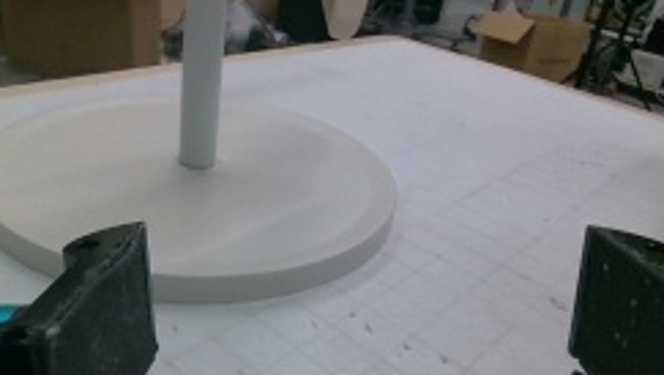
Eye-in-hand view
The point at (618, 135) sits 50.3 cm from the camera.
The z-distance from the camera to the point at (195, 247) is 23.7 cm.
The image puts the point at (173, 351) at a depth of 19.8 cm.
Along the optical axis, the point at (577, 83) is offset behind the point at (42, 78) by 71.5 cm.
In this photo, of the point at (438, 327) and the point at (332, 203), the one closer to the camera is the point at (438, 327).
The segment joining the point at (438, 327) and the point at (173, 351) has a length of 10.3 cm.
